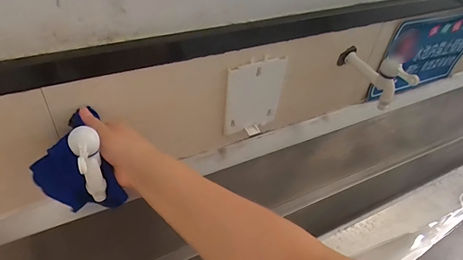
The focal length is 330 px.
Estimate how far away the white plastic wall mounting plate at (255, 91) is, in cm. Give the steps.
Edge pixels: (286, 57), (224, 134)
True size ≈ 17.9 cm
Size in pixels = √((286 − 224)² + (134 − 57)²) = 99 px
Distance from the camera = focal length × true size ÷ size in pixels = 330 × 17.9 ÷ 99 = 59.7 cm
